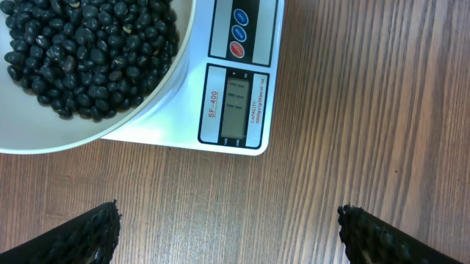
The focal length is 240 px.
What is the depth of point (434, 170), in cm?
23.1
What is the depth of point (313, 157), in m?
0.226
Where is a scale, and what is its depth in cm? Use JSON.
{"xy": [211, 116], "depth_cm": 20.2}
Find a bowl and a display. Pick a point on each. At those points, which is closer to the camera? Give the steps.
Bowl: at (37, 132), depth ≈ 14.5 cm
Display: at (233, 123), depth ≈ 20.5 cm
Comparison: 14.5 < 20.5
Closer to the camera: bowl
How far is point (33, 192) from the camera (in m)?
0.214
